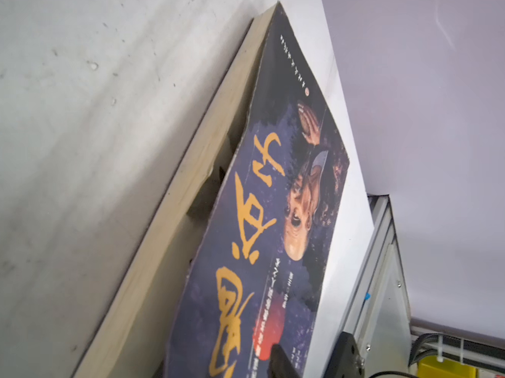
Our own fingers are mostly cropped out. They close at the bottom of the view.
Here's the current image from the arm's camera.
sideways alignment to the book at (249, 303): right 0.01m
